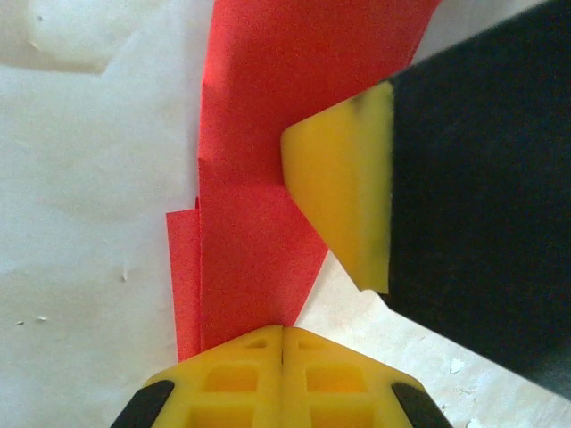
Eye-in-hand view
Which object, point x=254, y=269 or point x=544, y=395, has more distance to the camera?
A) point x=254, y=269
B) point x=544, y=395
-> B
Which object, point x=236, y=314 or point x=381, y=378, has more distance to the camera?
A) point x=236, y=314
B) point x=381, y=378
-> A
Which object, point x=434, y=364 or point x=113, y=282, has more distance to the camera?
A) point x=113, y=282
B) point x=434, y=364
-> B
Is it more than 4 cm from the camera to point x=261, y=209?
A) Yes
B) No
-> A
